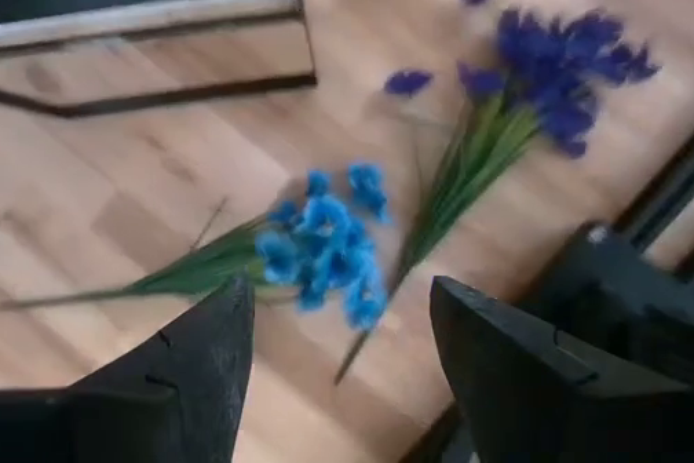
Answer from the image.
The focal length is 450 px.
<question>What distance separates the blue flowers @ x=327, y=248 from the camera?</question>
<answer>260 mm</answer>
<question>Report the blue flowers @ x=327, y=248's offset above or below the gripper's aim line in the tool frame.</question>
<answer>down: 53 mm</answer>
